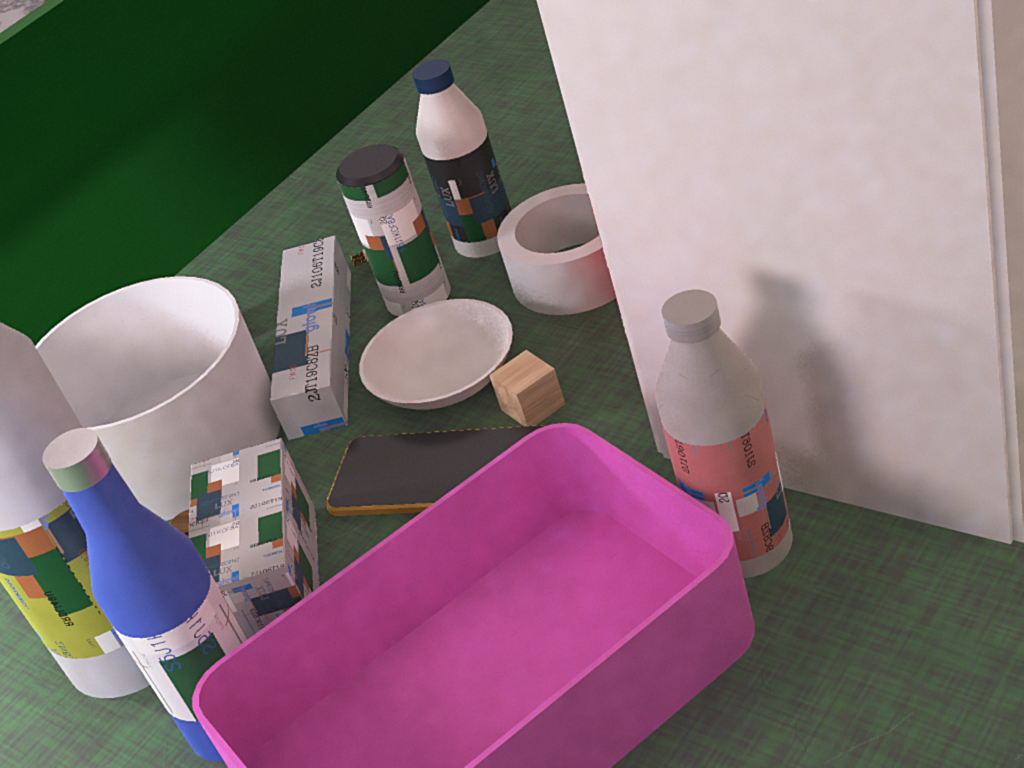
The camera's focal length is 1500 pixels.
From where the picture was taken, the can @ x=392, y=228 is about 44.2 inches away.
Looking through the camera, the phone @ x=413, y=468 is about 40.7 inches away.
The vector from the can @ x=392, y=228 to the surface at x=599, y=376 has a length of 7.7 inches.
distance from the cube @ x=527, y=389 to the phone @ x=413, y=468 is roughly 3.8 inches
Comparing how far the surface at x=606, y=202 and the cube @ x=527, y=389 are from the camera, the farther is the cube @ x=527, y=389.
Of the two, the surface at x=72, y=299 and the surface at x=336, y=370, the one nearest the camera is the surface at x=336, y=370.
As the crow flies, the surface at x=72, y=299 to the surface at x=244, y=725 is 26.1 inches.
The depth at the surface at x=244, y=725 is 34.4 inches.
